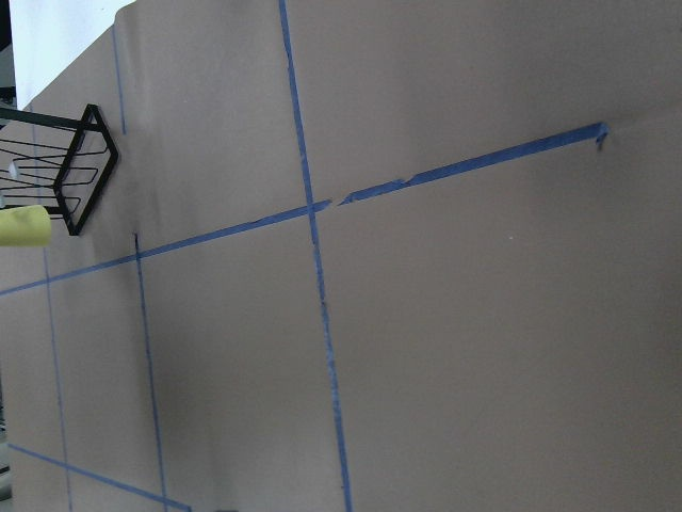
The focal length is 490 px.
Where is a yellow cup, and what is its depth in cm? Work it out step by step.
Position in the image: (25, 224)
Edges: (25, 206), (25, 245)
Apparent size = 245 - 206 = 39 px
True size ~ 6.8 cm
Depth = focal length * true size / apparent size = 490 * 6.8 / 39 = 85.4 cm
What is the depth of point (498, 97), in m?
0.416
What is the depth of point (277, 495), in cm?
61.7
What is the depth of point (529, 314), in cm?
40.7
